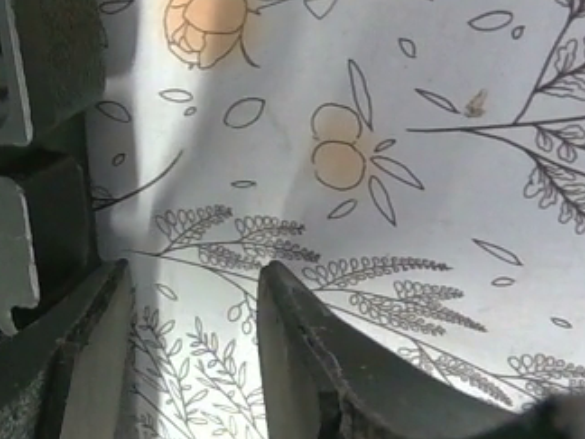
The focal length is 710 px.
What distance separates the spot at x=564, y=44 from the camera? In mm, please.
Estimated at 119 millimetres.
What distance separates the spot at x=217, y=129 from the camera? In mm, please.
Estimated at 144 millimetres.
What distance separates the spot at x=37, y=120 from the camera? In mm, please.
Estimated at 117 millimetres.
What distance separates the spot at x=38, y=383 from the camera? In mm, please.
Estimated at 80 millimetres.
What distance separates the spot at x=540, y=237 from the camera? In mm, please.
Estimated at 133 millimetres.
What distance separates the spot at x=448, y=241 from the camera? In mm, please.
Estimated at 139 millimetres.
